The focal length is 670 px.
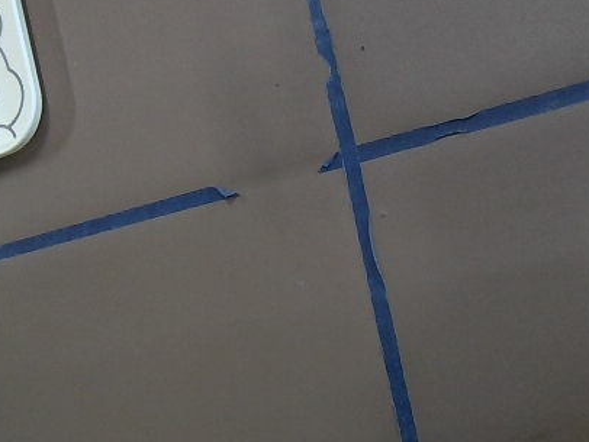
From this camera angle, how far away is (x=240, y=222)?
408mm

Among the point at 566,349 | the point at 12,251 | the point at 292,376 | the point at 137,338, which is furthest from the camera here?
the point at 12,251

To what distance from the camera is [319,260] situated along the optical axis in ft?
1.28

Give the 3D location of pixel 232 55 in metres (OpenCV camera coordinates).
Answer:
(-0.037, -0.100, 0.411)

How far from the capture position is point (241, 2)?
410 millimetres

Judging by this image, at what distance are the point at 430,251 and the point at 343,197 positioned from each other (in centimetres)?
5.9

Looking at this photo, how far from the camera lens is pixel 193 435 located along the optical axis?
418mm

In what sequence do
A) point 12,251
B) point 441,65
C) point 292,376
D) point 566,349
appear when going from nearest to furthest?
point 566,349
point 441,65
point 292,376
point 12,251

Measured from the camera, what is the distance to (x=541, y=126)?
346 millimetres

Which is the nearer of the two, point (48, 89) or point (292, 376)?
point (292, 376)

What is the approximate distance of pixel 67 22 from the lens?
1.493ft

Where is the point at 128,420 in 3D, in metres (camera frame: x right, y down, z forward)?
(-0.107, 0.129, 0.435)

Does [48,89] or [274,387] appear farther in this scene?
[48,89]

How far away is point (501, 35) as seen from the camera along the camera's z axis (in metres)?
0.35

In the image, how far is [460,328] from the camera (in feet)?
1.18

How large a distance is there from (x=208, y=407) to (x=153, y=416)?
0.04 metres

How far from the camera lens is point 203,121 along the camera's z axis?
0.42 m

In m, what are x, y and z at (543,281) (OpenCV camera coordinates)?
(0.130, 0.032, 0.345)

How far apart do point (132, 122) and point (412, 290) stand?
0.681ft

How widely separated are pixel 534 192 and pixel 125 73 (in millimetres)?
263

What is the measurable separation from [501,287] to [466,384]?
57 millimetres

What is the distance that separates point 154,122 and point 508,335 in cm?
25.0
